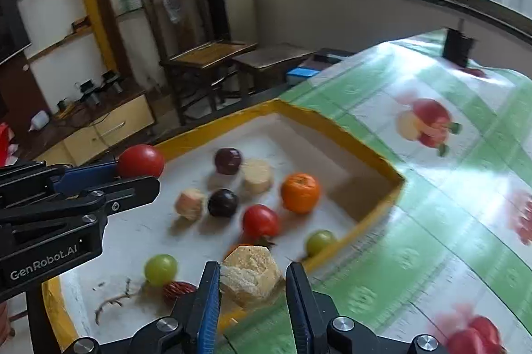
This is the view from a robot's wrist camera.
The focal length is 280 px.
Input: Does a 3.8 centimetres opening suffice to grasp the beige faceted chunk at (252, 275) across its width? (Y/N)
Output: Y
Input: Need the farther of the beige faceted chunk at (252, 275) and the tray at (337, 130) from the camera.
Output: My answer is the tray.
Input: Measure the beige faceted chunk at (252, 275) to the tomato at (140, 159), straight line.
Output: The distance is about 11.0 centimetres.
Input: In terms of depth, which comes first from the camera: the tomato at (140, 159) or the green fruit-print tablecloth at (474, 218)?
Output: That would be the tomato.
